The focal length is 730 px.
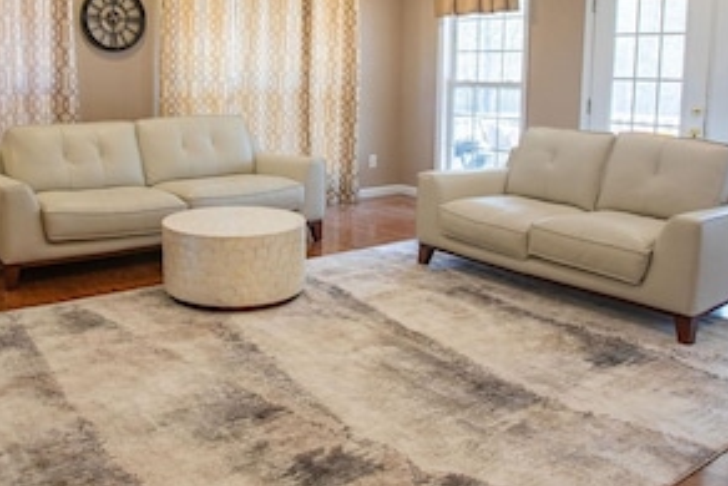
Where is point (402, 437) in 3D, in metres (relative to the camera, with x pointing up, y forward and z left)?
(-0.65, 2.63, -0.12)

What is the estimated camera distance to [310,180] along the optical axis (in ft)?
17.2

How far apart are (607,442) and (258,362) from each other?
1.37 m

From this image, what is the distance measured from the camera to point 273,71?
619 centimetres

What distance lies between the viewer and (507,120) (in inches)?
252

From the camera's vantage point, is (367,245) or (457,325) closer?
(457,325)

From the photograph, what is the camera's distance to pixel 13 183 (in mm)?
4079

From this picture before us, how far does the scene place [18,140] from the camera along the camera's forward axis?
174 inches

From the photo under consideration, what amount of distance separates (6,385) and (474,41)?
16.4ft

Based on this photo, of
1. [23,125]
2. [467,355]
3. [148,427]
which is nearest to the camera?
[148,427]

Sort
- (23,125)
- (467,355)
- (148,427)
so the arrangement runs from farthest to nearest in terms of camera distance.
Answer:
(23,125), (467,355), (148,427)

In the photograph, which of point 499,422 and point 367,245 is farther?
point 367,245

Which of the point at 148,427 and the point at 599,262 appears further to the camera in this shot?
the point at 599,262

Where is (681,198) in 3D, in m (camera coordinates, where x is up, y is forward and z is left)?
(0.26, 4.05, -1.65)

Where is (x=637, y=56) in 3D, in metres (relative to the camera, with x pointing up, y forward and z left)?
(1.38, 5.42, -1.95)

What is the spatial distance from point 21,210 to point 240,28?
265 cm

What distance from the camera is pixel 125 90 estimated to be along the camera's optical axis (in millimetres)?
5448

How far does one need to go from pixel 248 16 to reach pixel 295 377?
3828 mm

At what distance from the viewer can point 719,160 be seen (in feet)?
13.1

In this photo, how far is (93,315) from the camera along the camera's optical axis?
362 centimetres

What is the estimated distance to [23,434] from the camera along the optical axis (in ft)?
8.13

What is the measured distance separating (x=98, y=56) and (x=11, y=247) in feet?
6.24

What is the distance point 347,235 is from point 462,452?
3134 mm
